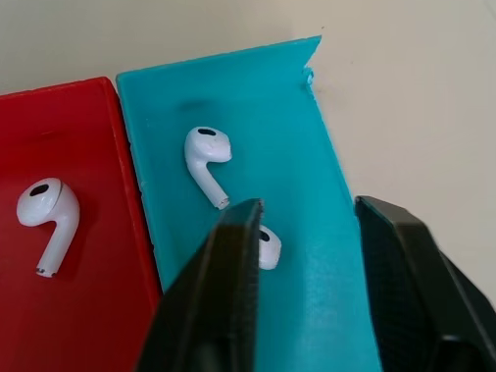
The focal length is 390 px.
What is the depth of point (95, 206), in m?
0.16
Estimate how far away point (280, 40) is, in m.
0.20
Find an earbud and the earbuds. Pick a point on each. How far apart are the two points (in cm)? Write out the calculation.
Earbud: at (268, 245), depth ≈ 15.5 cm
Earbuds: at (47, 211), depth ≈ 14.2 cm
Difference across the image ≈ 8.3 cm
Depth difference = 15.5 − 14.2 = 1.3 cm
Distance = √(difference across the image² + depth difference²) = √(8.3² + 1.3²) = 8.4 cm
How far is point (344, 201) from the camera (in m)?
0.17
